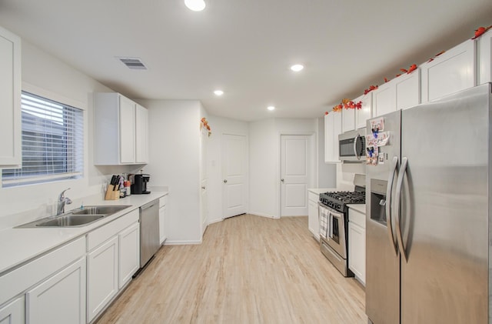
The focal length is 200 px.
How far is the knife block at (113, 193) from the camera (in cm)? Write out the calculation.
Edge pixels: (110, 184), (110, 200)
Real span ≈ 22.2 cm
Apparent span = 200 − 184 = 16 px
Depth = focal length × real span / apparent span = 200 × 22.2 / 16 = 277.5 cm
